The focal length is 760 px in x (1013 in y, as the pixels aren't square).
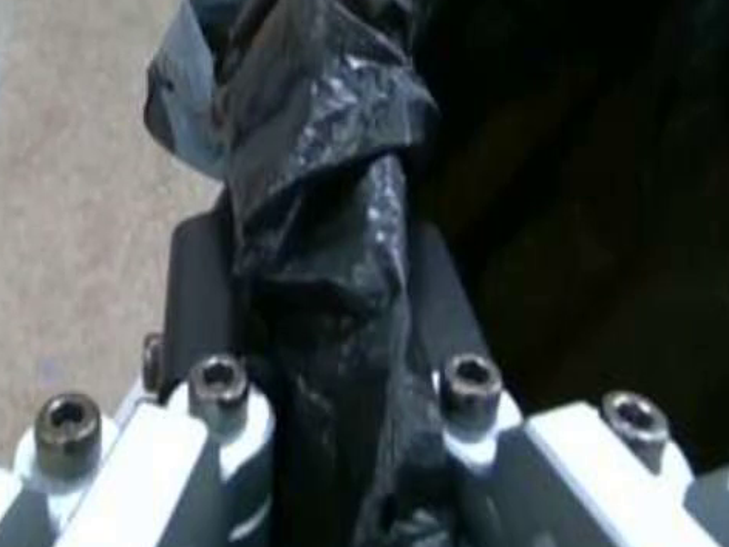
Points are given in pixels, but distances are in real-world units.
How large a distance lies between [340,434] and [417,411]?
0.01 m

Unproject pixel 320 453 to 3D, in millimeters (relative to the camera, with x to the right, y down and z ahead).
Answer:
(-6, 17, 100)

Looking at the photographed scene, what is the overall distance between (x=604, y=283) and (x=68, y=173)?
1.767ft

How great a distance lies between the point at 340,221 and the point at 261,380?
0.02m

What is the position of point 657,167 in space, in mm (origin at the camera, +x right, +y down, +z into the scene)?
(73, -21, 209)

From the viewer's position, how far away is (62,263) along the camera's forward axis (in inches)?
23.33

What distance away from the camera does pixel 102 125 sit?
686 mm

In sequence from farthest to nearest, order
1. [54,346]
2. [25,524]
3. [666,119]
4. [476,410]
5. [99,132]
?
[99,132] → [54,346] → [666,119] → [476,410] → [25,524]

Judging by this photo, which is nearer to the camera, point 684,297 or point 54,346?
point 684,297

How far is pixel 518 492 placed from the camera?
0.312 ft

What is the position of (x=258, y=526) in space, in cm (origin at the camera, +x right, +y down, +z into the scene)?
(-1.4, 2.4, 9.8)

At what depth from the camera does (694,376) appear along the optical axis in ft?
0.72

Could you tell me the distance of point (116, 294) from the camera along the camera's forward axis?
59.7 centimetres

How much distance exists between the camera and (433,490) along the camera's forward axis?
0.325 feet

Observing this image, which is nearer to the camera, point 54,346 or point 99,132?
point 54,346

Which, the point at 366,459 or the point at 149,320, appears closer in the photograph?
the point at 366,459

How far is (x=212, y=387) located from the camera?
0.324ft

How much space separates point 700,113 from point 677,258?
1.17 inches

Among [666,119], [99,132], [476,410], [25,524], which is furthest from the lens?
[99,132]

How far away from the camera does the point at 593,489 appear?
85 millimetres

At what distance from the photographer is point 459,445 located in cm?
10.1

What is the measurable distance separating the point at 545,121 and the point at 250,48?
0.10 meters
